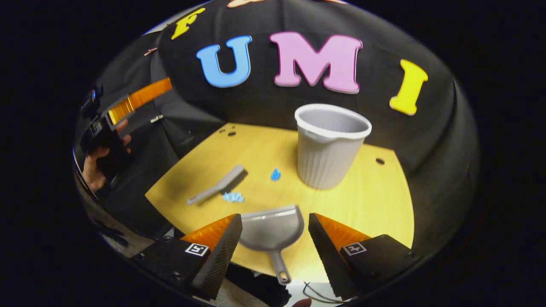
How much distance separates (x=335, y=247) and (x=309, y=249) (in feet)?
0.92

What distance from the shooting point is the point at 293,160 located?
538 millimetres

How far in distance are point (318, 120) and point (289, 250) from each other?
17.27 inches

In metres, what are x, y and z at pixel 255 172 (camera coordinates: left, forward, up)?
(0.069, 0.500, -0.067)

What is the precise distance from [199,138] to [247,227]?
77.0cm

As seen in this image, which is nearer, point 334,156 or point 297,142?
point 334,156

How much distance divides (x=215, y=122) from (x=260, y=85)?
0.47m

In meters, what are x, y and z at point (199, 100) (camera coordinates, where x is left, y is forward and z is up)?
(0.463, 0.691, 0.396)

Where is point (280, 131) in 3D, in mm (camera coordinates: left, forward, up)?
(-34, 732, 154)

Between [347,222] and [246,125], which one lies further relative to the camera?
[246,125]

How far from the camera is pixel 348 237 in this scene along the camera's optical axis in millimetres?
78

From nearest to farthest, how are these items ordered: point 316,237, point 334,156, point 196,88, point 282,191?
point 316,237 → point 334,156 → point 282,191 → point 196,88

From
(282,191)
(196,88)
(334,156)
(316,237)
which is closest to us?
(316,237)

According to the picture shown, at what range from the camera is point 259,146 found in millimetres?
636

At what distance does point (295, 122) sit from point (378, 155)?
452mm

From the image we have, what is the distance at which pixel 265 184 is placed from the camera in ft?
1.49

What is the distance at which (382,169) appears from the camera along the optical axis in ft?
1.44

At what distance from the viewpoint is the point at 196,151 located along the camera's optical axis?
2.125ft

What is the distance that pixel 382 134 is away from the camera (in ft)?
1.61

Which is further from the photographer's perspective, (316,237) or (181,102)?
(181,102)

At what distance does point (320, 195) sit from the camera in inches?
15.69

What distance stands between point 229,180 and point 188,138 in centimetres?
62.4

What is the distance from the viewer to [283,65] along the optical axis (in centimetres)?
41.0
